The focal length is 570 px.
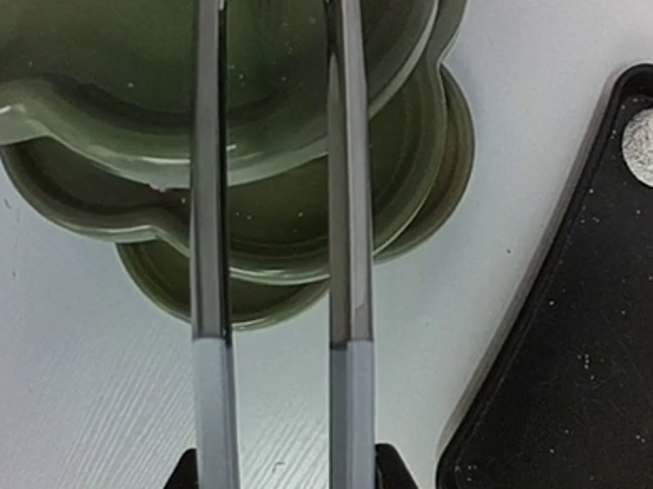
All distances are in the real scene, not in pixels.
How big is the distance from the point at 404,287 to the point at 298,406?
0.334 ft

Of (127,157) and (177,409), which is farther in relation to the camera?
(177,409)

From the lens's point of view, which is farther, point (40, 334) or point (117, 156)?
point (40, 334)

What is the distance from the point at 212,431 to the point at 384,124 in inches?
7.27

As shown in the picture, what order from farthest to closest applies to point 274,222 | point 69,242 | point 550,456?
point 69,242 > point 550,456 > point 274,222

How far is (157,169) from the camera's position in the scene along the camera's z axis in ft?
0.397

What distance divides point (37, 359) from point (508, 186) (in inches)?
13.63

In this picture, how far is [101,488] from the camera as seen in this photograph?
1.153ft

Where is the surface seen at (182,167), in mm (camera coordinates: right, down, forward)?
(-31, -16, 120)

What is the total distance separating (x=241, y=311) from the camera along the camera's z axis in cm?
35.6

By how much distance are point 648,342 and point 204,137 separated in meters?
0.376

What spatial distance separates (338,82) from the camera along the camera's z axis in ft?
0.290

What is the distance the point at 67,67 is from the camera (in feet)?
0.443

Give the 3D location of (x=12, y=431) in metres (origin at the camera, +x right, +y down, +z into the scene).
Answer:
(-0.221, 0.140, 0.357)

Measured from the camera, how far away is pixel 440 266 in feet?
1.207

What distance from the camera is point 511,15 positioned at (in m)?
0.391

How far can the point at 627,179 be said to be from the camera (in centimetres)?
37.2

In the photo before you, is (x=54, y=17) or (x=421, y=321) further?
(x=421, y=321)

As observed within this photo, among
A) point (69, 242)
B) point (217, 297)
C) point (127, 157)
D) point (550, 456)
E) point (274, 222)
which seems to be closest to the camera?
point (217, 297)

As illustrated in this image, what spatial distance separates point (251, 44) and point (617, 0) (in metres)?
0.392

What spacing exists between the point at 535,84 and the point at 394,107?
0.199 metres

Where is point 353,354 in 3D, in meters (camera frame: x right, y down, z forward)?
(0.004, 0.015, 0.078)

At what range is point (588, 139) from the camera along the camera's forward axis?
0.377m
